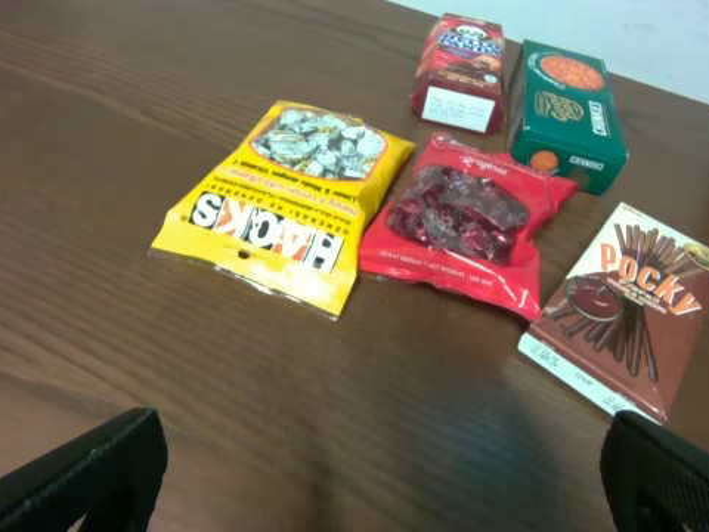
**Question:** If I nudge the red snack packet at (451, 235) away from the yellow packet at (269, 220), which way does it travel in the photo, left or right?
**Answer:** right

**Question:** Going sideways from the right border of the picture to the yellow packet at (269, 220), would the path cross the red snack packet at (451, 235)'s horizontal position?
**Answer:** yes

